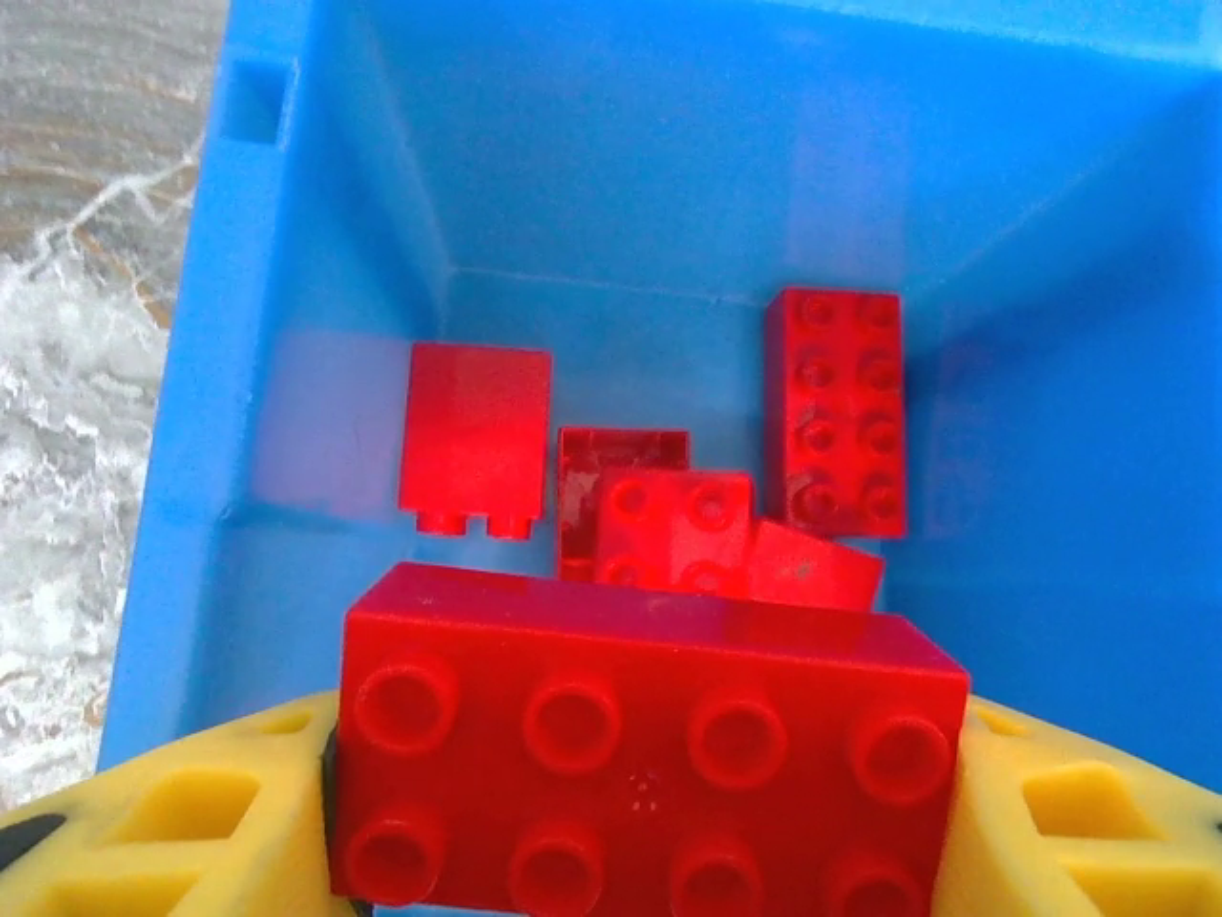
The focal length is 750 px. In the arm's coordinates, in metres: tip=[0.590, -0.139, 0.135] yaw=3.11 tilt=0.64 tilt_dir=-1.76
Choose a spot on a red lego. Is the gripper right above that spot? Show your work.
Red lego: pixel (562, 749)
Going straight down, the gripper lands at: (630, 741)
Offset right in the picture ≈ -0.009 m
Offset up in the picture ≈ 0.003 m
Picture right, in the arm's axes = (cos(yaw), sin(yaw)) = (cos(3.11), sin(3.11)) = (-1.000, 0.032)
Picture up, in the arm's axes = (-sin(yaw), cos(yaw)) = (-0.032, -1.000)
Move = offset right × picture right + offset up × picture up = -0.009 × (-1.000, 0.032) + 0.003 × (-0.032, -1.000) = (0.009, -0.003) m
Goal = tip + move = (0.590, -0.139) + (0.009, -0.003) = (0.599, -0.142) m
Distance to move = √(0.009² + (-0.003)²) = 0.009 m
Lined up (within 0.02 m)? 0.009 < 0.02, so yes
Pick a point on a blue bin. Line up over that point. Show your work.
Blue bin: pixel (596, 180)
Going straight down, the gripper lands at: (630, 741)
Offset right in the picture ≈ -0.001 m
Offset up in the picture ≈ 0.102 m
Picture right, in the arm's axes = (cos(yaw), sin(yaw)) = (cos(3.11), sin(3.11)) = (-1.000, 0.032)
Picture up, in the arm's axes = (-sin(yaw), cos(yaw)) = (-0.032, -1.000)
Move = offset right × picture right + offset up × picture up = -0.001 × (-1.000, 0.032) + 0.102 × (-0.032, -1.000) = (-0.002, -0.102) m
Goal = tip + move = (0.590, -0.139) + (-0.002, -0.102) = (0.588, -0.241) m
Distance to move = √((-0.002)² + (-0.102)²) = 0.102 m
Already lined up (within 0.02 m)? 0.102 ≥ 0.02, so no
